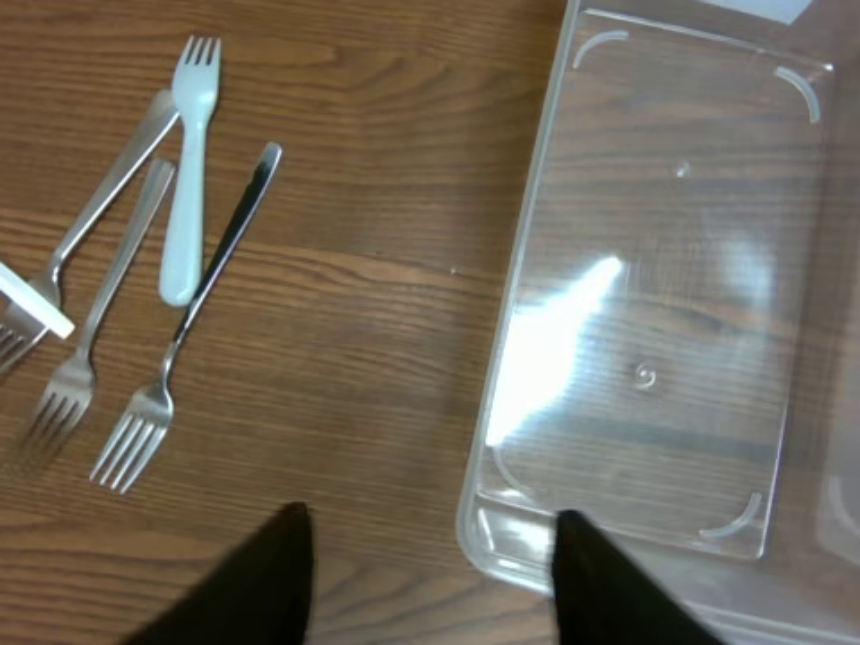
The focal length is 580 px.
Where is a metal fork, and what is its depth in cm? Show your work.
Pixel: (68, 393)
Opposite edges: (29, 471), (173, 174)
Apparent size = sqrt((173 - 29)**2 + (471 - 174)**2) = 330 px
Real size ~ 17.6 cm
Depth = focal length * real size / apparent size = 580 * 17.6 / 330 = 30.9 cm
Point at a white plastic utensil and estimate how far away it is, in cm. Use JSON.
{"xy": [196, 70], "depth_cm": 32.6}
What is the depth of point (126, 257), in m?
0.318
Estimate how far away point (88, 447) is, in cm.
30.5
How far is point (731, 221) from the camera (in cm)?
32.9
